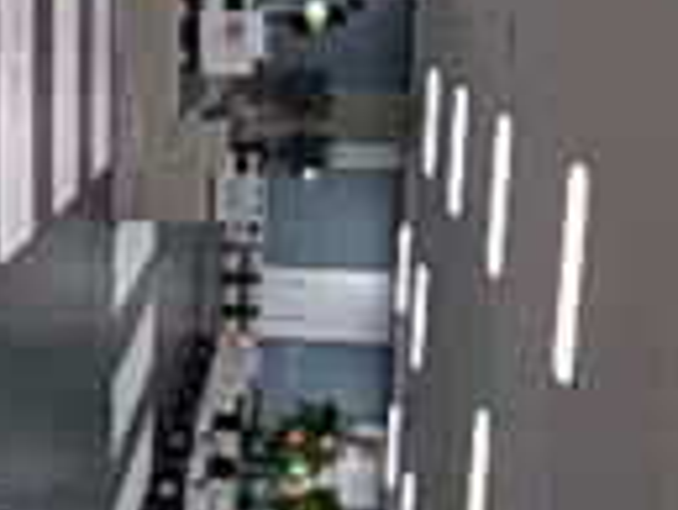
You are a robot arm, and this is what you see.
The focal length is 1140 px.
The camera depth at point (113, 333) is 22.8 ft.
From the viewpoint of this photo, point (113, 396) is 23.3 ft away.
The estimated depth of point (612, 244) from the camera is 19.7 ft.
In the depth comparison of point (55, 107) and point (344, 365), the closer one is point (55, 107).
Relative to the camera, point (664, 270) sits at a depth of 17.1 ft.
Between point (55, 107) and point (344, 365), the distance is 30.1 ft.
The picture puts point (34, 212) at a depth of 15.3 ft.
